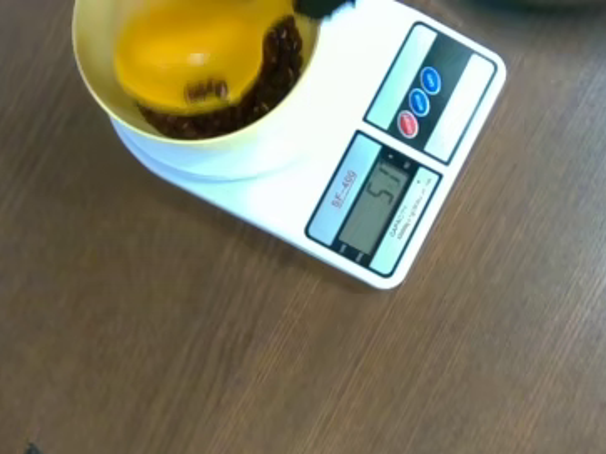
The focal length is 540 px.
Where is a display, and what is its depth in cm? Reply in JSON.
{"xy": [383, 191], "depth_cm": 30.7}
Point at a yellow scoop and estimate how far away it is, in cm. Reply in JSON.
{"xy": [189, 40], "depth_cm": 25.1}
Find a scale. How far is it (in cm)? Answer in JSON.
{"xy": [361, 156], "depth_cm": 30.7}
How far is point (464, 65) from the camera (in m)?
0.311
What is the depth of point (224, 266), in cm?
32.8
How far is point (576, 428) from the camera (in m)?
0.306
